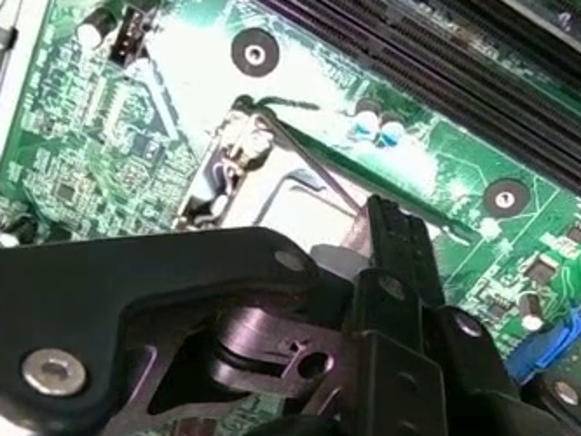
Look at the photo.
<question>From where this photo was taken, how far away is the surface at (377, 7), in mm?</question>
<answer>Approximately 161 mm.</answer>
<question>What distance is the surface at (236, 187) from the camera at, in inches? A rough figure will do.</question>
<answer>Depth: 7 in.</answer>
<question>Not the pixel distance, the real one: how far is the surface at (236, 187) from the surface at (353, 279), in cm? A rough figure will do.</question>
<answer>About 7 cm.</answer>
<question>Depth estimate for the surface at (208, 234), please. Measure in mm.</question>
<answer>109 mm, roughly.</answer>
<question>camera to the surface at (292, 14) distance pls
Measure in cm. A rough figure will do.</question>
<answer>Close to 16 cm.</answer>
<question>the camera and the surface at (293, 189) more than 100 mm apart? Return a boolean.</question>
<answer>true</answer>
